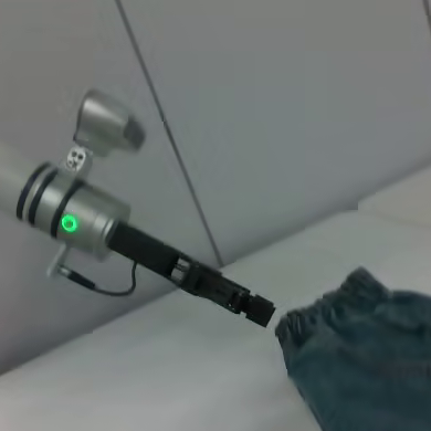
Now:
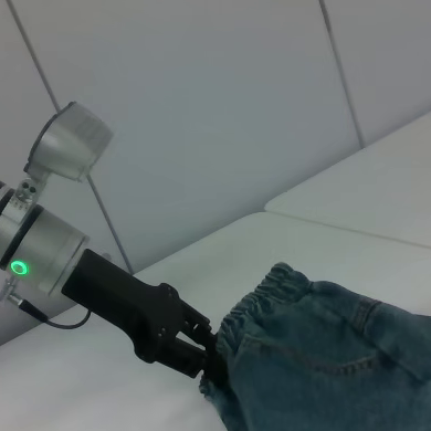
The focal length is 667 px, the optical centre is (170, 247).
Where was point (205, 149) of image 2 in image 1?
[299, 147]
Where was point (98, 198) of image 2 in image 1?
[193, 191]
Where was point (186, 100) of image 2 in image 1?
[283, 97]
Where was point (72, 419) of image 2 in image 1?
[164, 399]
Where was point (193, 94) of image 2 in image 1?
[291, 92]
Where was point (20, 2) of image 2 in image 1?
[130, 3]
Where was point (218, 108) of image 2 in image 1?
[314, 107]
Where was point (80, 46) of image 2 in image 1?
[183, 45]
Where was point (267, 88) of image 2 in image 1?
[366, 88]
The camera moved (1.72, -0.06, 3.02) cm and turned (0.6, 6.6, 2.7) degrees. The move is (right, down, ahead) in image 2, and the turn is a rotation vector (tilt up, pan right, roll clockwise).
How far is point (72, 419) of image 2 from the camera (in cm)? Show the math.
Match in image 1: (164, 399)
Lens distortion: small
Corrected for the turn = (164, 399) rotated by (-0.6, -6.6, -2.7) degrees = (94, 409)
Shift in x = 94 − 72 = 22 px
Pixels from centre = 94 − 170 = -76 px
Depth = (focal length × move right − pixels from centre × move ahead) ÷ shift = (667 × 1.72 − (-76) × 3.02) ÷ 22 = (1147.24 − (-229.52)) ÷ 22 = 1376.76 ÷ 22 = 62.6 cm
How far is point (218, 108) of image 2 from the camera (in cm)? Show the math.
Match in image 1: (314, 107)
Lens distortion: small
Corrected for the turn = (314, 107) rotated by (-0.6, -6.6, -2.7) degrees = (229, 112)
Shift in x = 229 − 218 = 11 px
Pixels from centre = 229 − 170 = 59 px
Depth = (focal length × move right − pixels from centre × move ahead) ÷ shift = (667 × 1.72 − 59 × 3.02) ÷ 11 = (1147.24 − 178.18) ÷ 11 = 969.06 ÷ 11 = 88.1 cm
